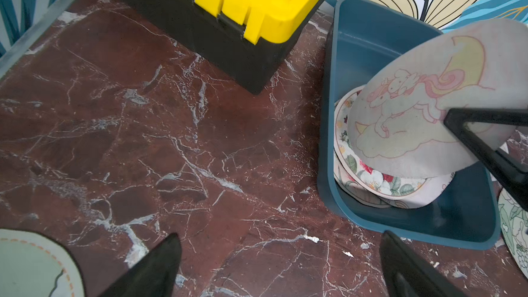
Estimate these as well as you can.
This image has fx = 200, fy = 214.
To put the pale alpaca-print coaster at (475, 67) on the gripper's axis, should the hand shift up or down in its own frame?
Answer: You'd move up.
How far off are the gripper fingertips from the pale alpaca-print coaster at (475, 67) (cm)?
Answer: It's 20.2 centimeters.
